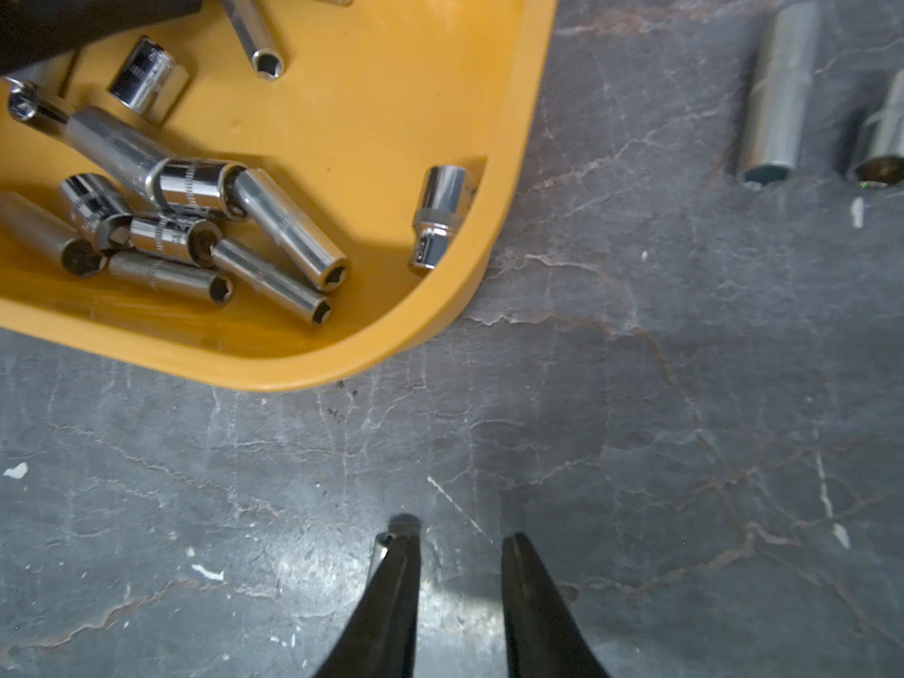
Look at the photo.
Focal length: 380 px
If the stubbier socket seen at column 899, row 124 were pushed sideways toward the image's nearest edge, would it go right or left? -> right
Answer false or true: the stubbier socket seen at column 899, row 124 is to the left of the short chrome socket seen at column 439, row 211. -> false
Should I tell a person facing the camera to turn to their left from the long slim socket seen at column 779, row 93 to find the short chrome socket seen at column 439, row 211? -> no
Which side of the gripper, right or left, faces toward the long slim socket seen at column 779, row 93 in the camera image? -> right
